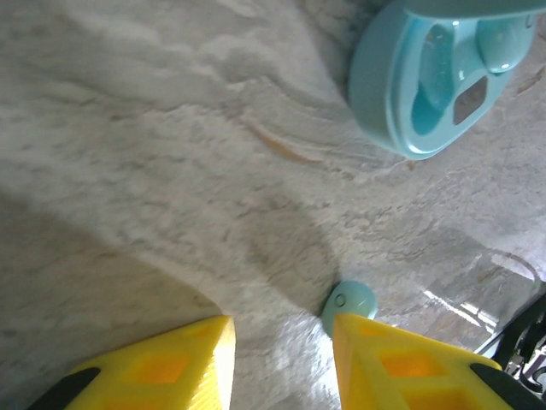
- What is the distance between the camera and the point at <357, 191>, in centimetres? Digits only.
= 10.4
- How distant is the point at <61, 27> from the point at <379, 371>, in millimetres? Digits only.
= 78
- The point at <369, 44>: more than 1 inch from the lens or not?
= Yes
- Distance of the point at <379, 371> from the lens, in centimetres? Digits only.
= 6.1
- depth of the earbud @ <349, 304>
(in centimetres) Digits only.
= 10.8
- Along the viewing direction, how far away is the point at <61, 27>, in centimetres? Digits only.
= 5.0
